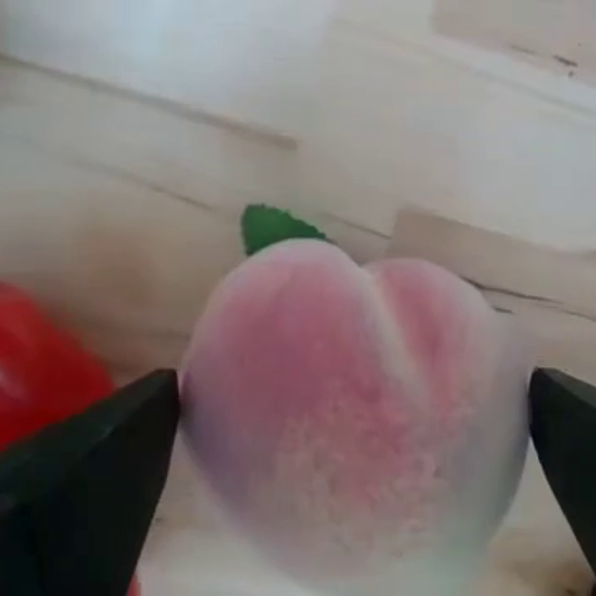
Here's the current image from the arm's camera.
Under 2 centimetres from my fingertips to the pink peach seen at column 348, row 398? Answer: Yes
